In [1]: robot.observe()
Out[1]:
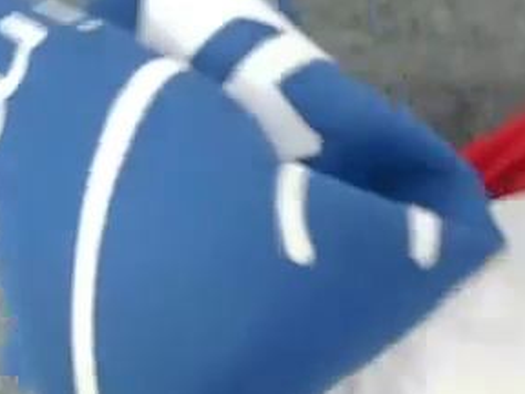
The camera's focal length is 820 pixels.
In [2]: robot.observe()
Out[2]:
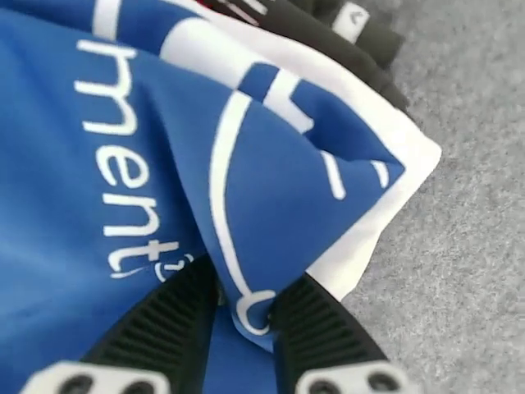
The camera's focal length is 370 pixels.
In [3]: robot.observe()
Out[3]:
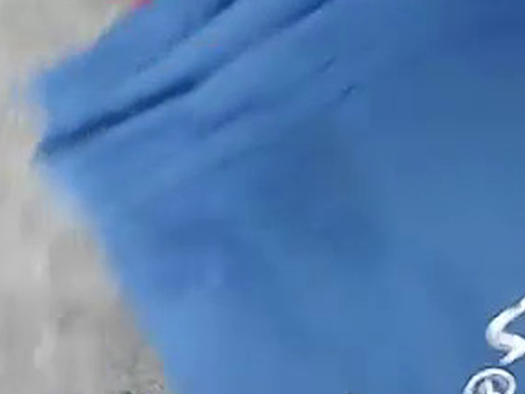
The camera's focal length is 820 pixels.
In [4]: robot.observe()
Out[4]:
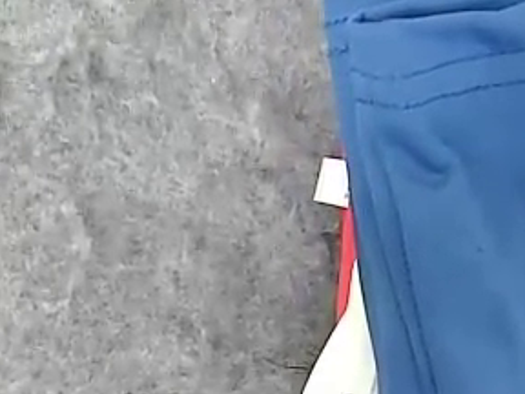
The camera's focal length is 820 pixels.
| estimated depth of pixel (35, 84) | 10.0 inches |
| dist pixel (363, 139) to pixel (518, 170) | 1.4 inches |
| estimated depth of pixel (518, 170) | 7.5 inches |
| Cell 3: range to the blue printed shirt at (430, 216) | 6.8 inches |
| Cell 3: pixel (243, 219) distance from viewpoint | 6.5 inches |
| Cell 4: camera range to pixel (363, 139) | 7.5 inches |
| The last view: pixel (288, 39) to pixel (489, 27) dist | 3.7 inches |
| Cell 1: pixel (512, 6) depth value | 10.8 inches |
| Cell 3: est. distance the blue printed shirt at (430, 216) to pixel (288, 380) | 1.8 inches |
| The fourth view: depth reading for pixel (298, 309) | 10.6 inches |
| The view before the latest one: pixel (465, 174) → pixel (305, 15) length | 1.8 inches |
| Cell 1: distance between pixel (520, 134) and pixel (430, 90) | 1.6 inches |
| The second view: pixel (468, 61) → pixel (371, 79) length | 2.0 inches |
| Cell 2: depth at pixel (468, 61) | 6.4 inches |
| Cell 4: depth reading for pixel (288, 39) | 10.5 inches |
